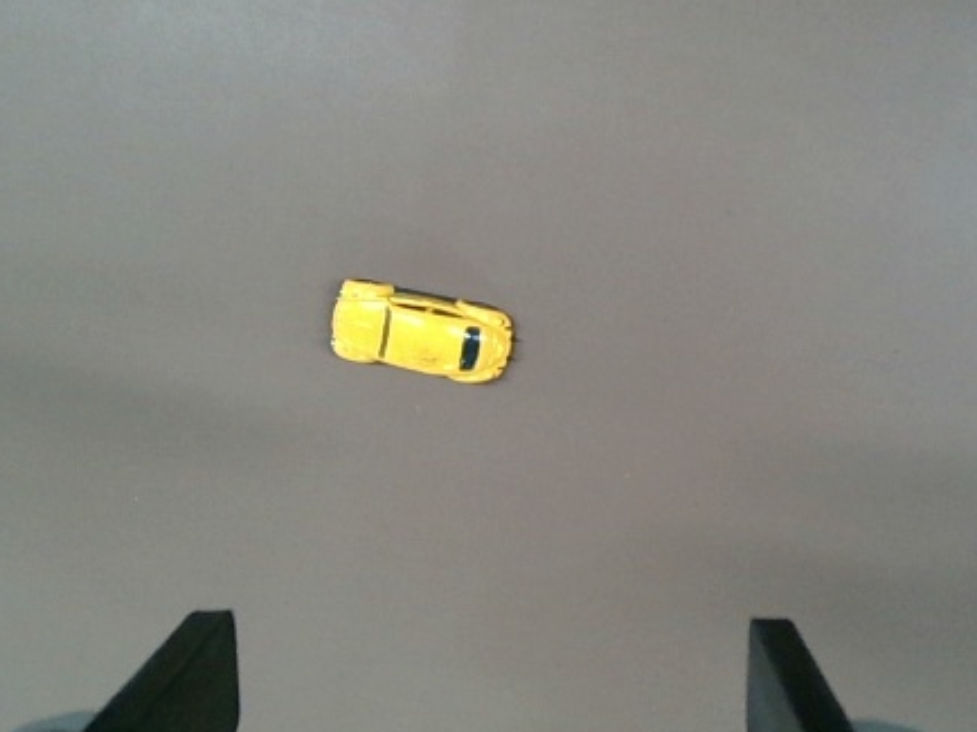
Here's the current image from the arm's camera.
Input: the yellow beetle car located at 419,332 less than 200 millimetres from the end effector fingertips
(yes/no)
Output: no
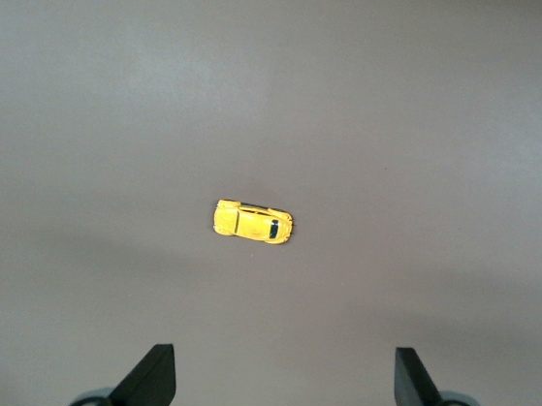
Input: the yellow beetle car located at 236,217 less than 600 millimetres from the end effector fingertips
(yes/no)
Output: yes
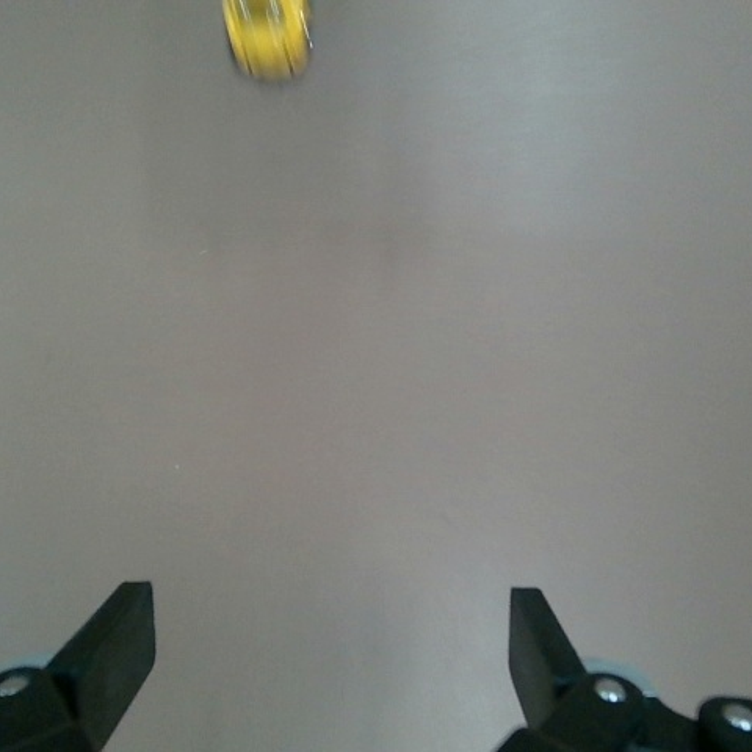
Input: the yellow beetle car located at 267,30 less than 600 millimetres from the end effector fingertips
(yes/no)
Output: yes
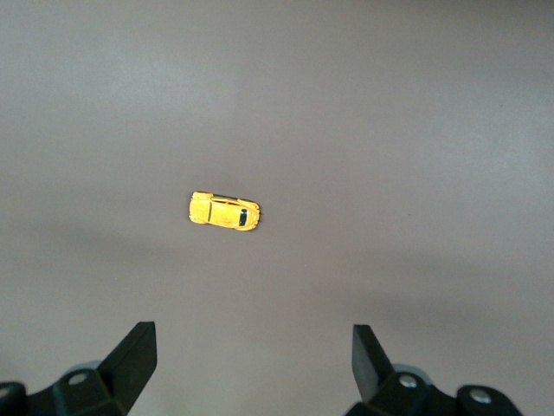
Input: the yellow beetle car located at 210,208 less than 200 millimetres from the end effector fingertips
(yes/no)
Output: no
